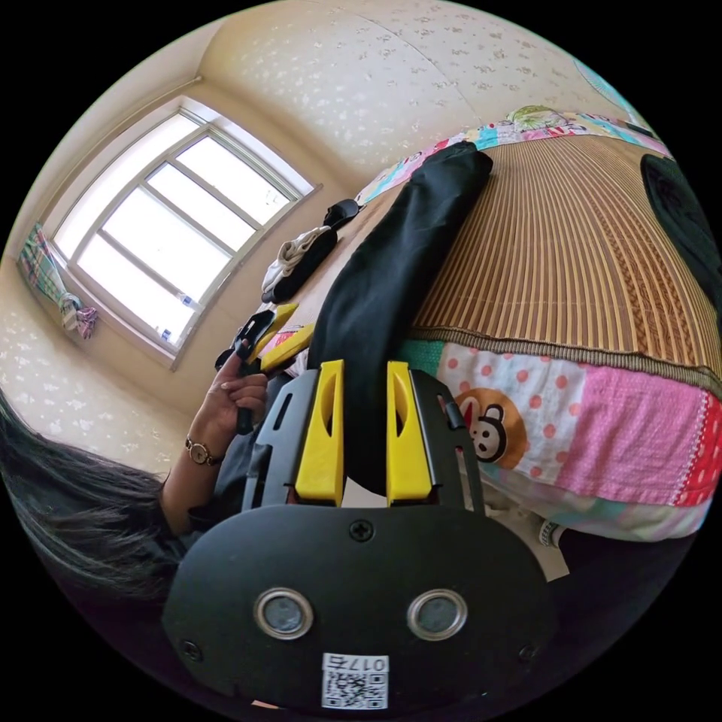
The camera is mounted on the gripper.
How far is the surface at (210, 326) away from the surface at (303, 213)? Round it.
Answer:
Around 1.2 metres, point to point.
How far is the surface at (300, 183) away from the surface at (221, 226)? Round it.
Answer:
Around 0.8 metres, point to point.
How far is the surface at (294, 246) away from the surface at (523, 261)? Round it.
Answer:
Around 0.7 metres, point to point.
Range to the surface at (294, 246)? Round it.
Answer:
Maybe 0.7 metres.
Can you tell me whether the surface at (210, 326) or the surface at (523, 261) is closer to the camera?
Answer:
Going with the surface at (523, 261).
What distance is the surface at (303, 213) from the camera at? Round it.
Answer:
It's roughly 1.4 metres from the lens.
